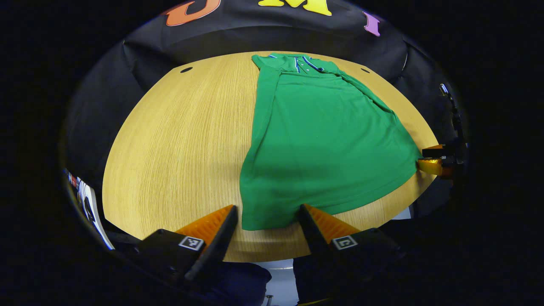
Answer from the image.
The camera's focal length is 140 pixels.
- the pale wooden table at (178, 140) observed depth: 0.179 metres
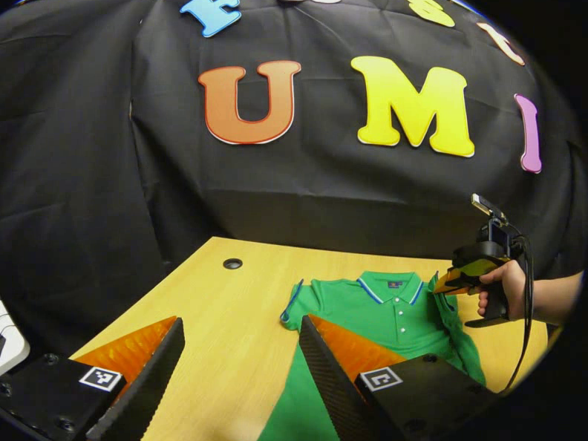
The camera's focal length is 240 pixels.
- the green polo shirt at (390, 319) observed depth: 0.403 metres
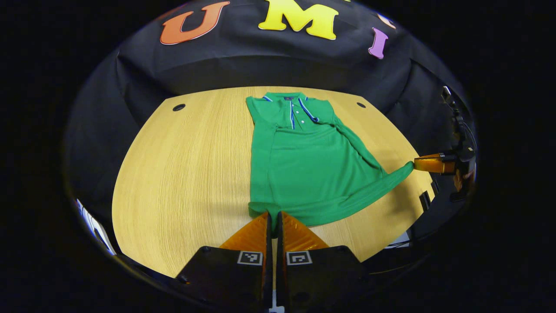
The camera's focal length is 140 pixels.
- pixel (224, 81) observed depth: 0.482 metres
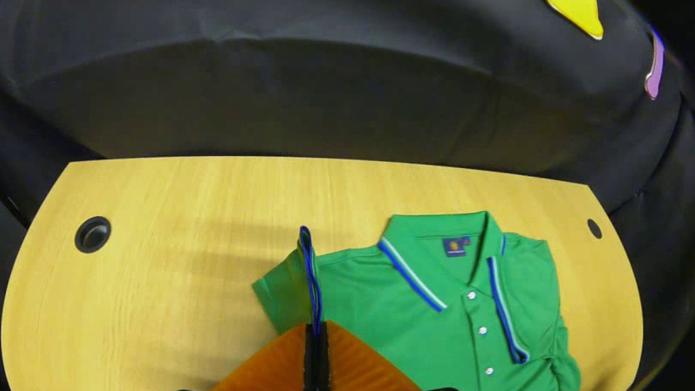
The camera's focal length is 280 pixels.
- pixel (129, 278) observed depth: 0.185 metres
